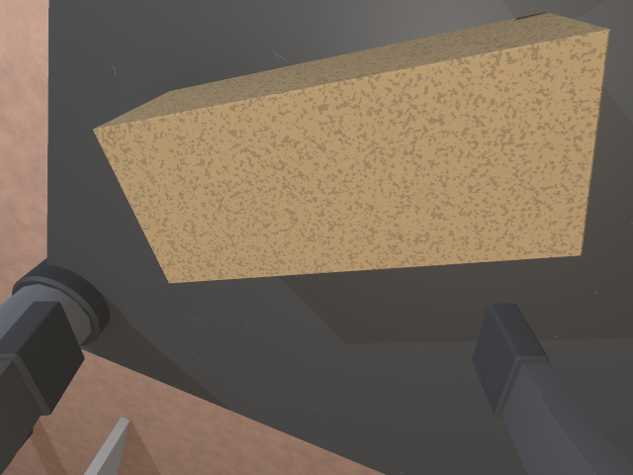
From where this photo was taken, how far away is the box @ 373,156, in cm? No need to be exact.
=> I'd estimate 19 cm.
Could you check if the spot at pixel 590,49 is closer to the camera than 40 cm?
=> yes
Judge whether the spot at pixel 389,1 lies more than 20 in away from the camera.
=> no
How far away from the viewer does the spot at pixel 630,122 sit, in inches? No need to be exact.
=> The spot at pixel 630,122 sits about 9 in away.
